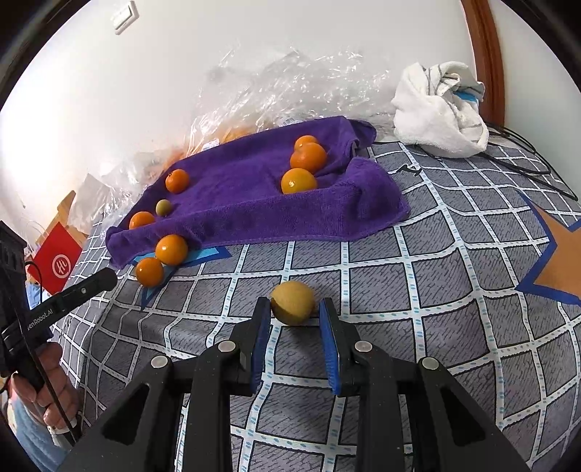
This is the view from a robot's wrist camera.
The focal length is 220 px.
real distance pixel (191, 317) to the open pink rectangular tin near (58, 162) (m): no open pink rectangular tin in this image
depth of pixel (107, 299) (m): 0.203
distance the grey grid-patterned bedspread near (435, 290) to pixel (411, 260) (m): 0.028
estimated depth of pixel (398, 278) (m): 0.130
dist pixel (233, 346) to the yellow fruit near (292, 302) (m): 0.047
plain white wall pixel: (181, 73)
